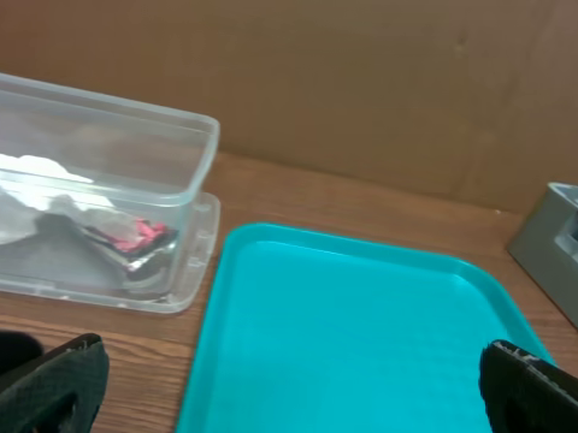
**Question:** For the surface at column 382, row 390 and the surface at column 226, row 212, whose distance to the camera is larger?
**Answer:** The surface at column 226, row 212.

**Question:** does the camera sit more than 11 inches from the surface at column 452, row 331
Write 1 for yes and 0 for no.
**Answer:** 1

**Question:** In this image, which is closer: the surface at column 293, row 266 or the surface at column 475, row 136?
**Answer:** The surface at column 293, row 266.

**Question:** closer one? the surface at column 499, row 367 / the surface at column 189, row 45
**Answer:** The surface at column 499, row 367.

